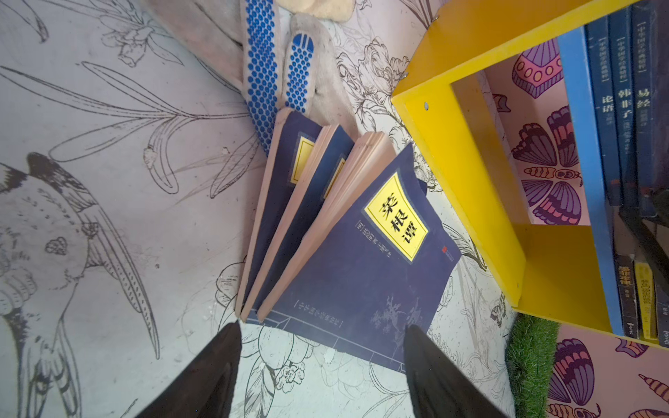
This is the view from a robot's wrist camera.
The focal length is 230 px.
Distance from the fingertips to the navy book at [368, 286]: 9.2 cm.
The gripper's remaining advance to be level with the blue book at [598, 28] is 12.1 cm.
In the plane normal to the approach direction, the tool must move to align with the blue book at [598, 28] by 18.3 cm to the right and 11.5 cm up.
